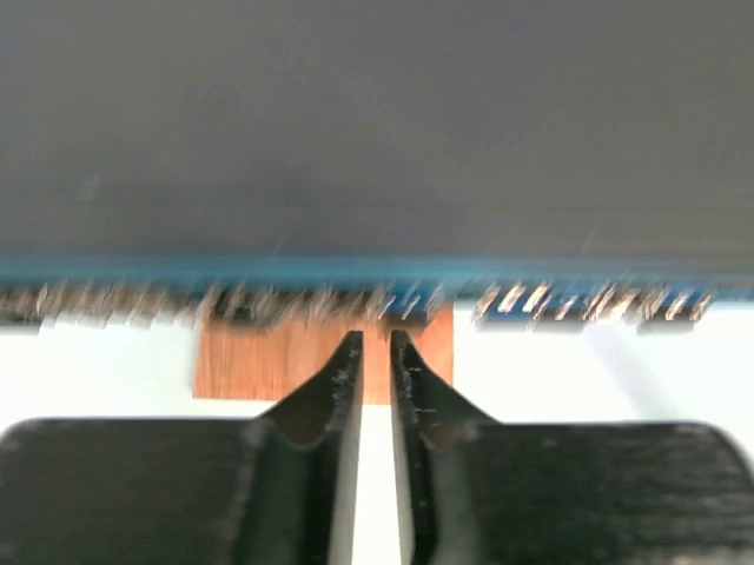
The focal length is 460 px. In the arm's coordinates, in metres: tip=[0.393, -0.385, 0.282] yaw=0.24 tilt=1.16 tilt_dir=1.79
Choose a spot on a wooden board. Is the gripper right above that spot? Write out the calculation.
Wooden board: at (250, 365)
Where the gripper would land: (375, 340)
Gap right in the image ≈ -0.099 m
Gap up in the image ≈ 0.018 m (as if seen from straight overhead; perspective puts the point's pixel below the landing spot)
Image right, in the arm's axes = (cos(yaw), sin(yaw)) = (cos(0.24), sin(0.24)) = (0.971, 0.238)
Image up, in the arm's axes = (-sin(yaw), cos(yaw)) = (-0.238, 0.971)
Move = gap right · image right + gap up · image up = -0.099 · (0.971, 0.238) + 0.018 · (-0.238, 0.971) = (-0.100, -0.006) m
Goal = tip + move = (0.393, -0.385) + (-0.100, -0.006) = (0.293, -0.391) m
Distance to move = √((-0.100)² + (-0.006)²) = 0.100 m
Lined up (within 0.02 m)? 0.100 ≥ 0.02, so no
